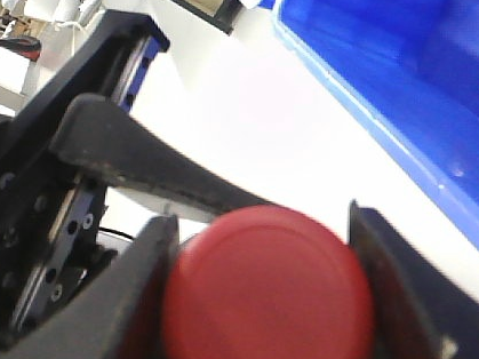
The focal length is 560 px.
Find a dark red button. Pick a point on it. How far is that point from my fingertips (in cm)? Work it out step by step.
Where the fingertips would meet: pixel (268, 254), depth ≈ 11.7 cm
Dark red button: pixel (269, 302), depth ≈ 9.7 cm
Forward = object depth - fingertip depth = 9.7 - 11.7 = -2.0 cm
Right of the fingertips ≈ 0.0 cm
Down from the fingertips ≈ 0.3 cm
Distance = √(forward² + right² + down²) = √((-2.0)² + 0.0² + 0.3²) = 2.0 cm
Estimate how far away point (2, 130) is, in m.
0.17
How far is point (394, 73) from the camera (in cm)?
50.7
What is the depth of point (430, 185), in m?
0.28
